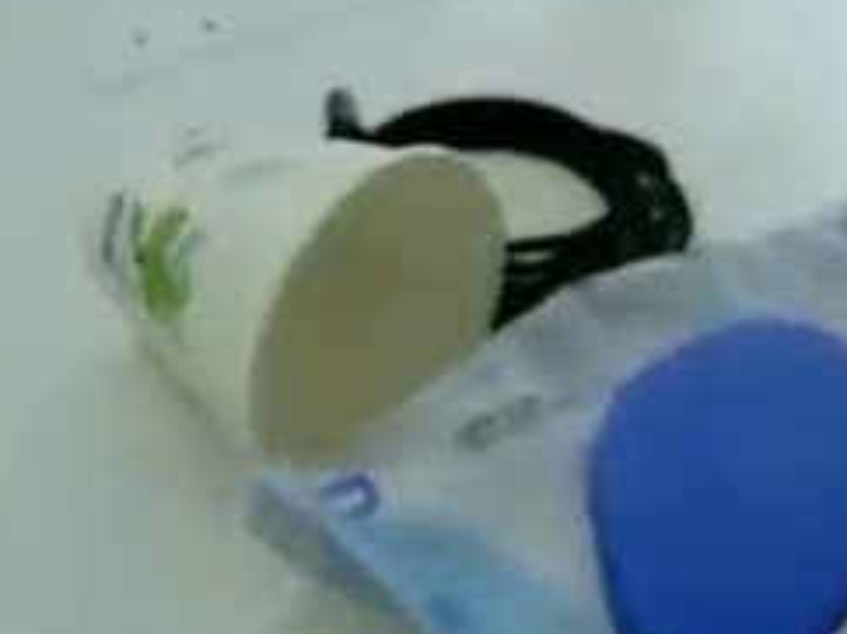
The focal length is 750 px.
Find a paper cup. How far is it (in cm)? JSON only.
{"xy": [299, 281], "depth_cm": 11.6}
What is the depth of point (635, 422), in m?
0.158
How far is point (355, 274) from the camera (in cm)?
12.4
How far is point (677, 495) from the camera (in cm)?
14.7
